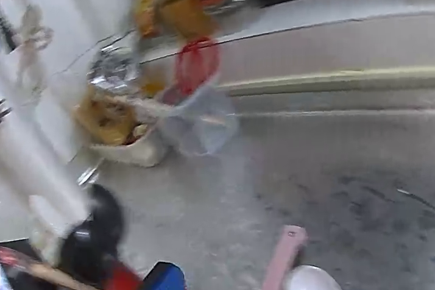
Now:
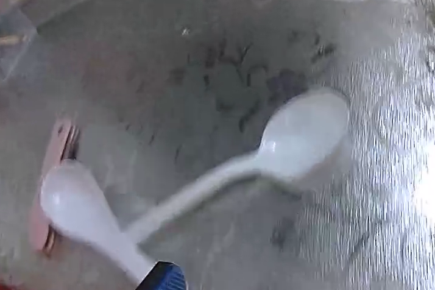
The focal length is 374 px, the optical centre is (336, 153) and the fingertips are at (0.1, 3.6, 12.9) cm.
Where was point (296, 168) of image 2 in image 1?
out of view
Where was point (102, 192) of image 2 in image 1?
out of view
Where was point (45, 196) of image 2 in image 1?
[294, 287]
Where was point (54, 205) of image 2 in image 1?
out of view
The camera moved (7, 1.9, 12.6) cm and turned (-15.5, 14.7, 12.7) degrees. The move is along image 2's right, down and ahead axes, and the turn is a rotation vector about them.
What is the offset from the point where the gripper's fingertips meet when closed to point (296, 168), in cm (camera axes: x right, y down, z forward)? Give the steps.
Match in image 1: out of view, so can't triangulate
Estimated depth ≈ 16.0 cm
Right of the camera = (x - centre x) × depth / focal length = (296 - 336) × 16.0 / 374 = -1.7 cm
Down from the camera = (y - centre y) × depth / focal length = (168 - 153) × 16.0 / 374 = 0.6 cm
Offset = (right, down, depth) - fingertips = (-1.7, 0.6, 16.0) - (0.1, 3.6, 12.9) = (-1.8, -3.0, 3.1) cm
Would closing now pinch that exact spot? no
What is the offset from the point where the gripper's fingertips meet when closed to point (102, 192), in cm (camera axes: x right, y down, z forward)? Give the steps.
Match in image 1: out of view, so can't triangulate
Estimated depth ≈ 17.2 cm
Right of the camera ≈ -12.6 cm
Down from the camera ≈ 2.1 cm
Offset = (right, down, depth) - fingertips = (-12.6, 2.1, 17.2) - (0.1, 3.6, 12.9) = (-12.7, -1.5, 4.3) cm
Would closing now pinch that exact spot? no
